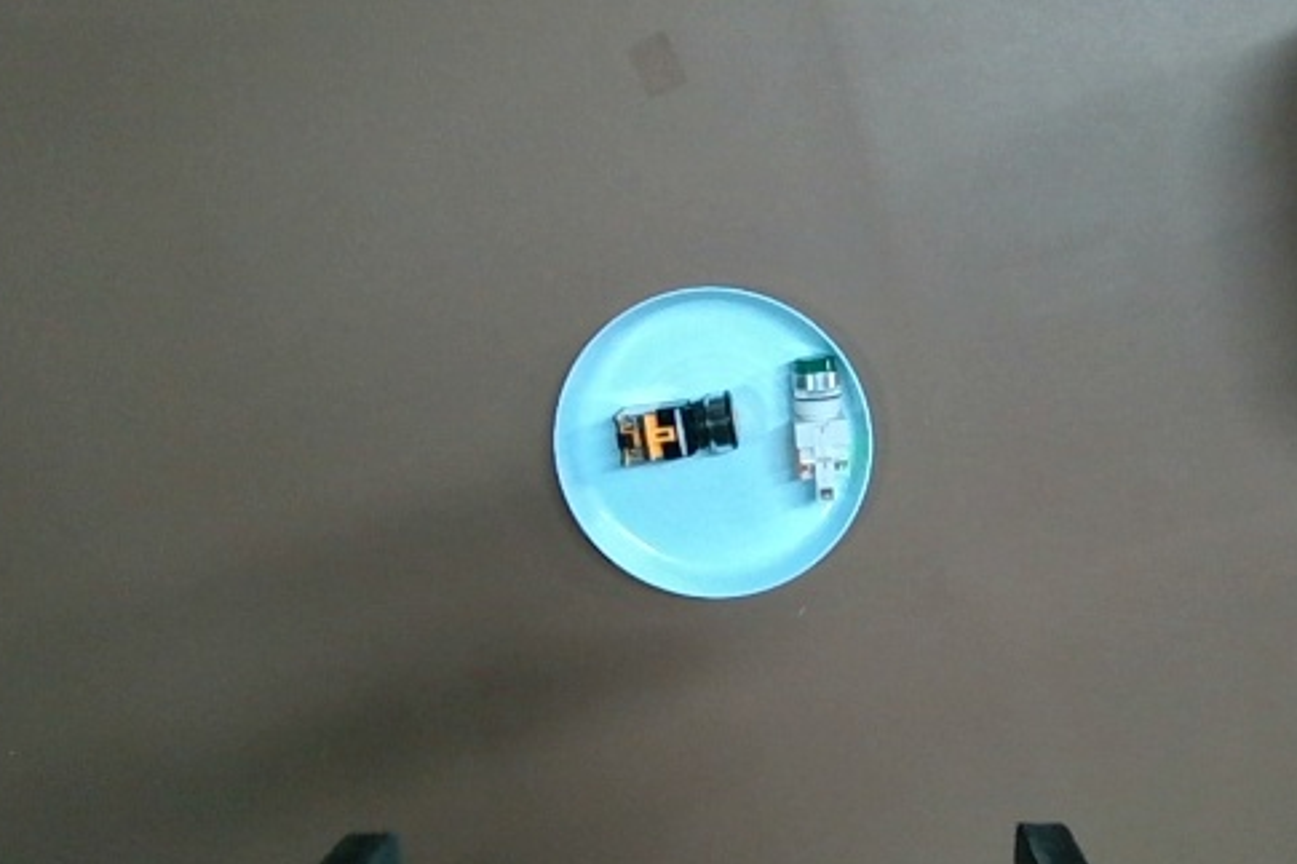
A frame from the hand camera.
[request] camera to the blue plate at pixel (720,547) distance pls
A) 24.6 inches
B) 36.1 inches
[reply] A
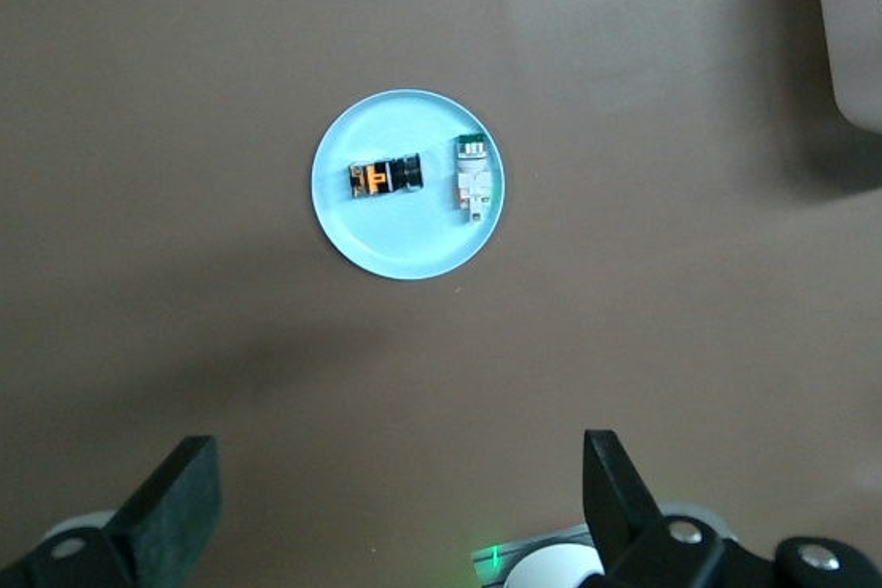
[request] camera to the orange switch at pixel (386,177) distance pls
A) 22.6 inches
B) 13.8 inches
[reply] A
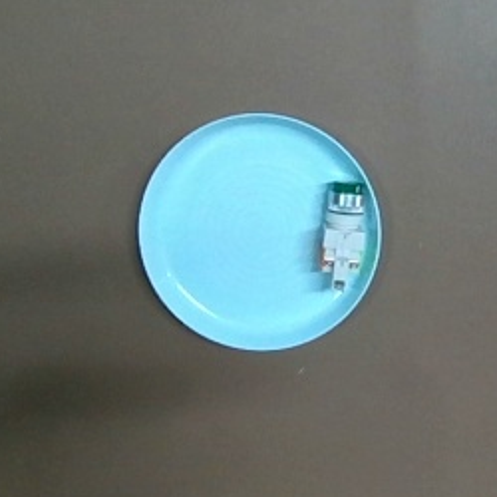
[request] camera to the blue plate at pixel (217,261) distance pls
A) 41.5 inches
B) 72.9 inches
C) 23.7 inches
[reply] C
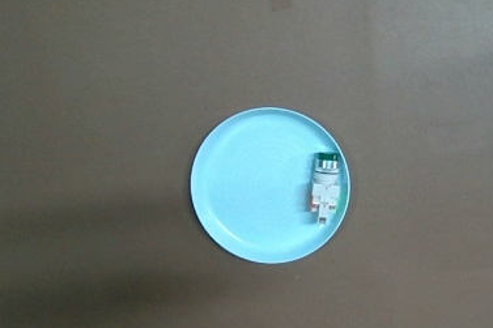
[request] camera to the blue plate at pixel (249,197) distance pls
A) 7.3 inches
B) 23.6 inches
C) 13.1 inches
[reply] B
